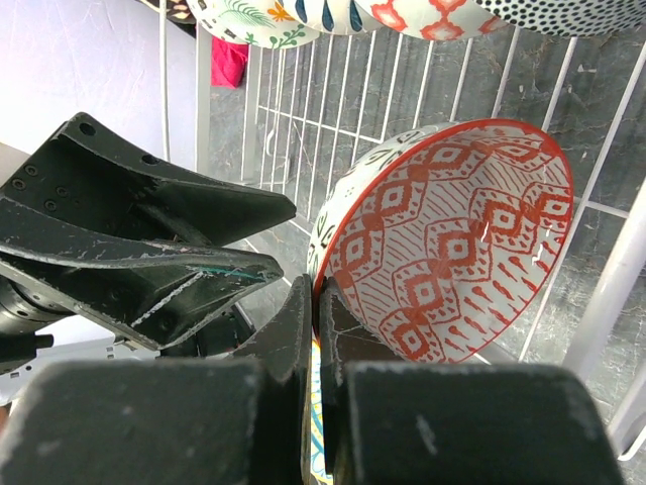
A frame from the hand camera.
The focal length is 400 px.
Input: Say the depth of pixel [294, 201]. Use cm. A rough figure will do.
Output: 47 cm.
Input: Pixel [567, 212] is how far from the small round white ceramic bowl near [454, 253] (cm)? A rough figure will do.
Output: 5 cm.
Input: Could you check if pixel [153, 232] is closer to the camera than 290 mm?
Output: Yes.
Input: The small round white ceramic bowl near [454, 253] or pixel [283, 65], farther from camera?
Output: Pixel [283, 65].
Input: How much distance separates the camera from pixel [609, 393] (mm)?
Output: 202 mm.
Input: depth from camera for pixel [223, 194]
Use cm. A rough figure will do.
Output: 21 cm.
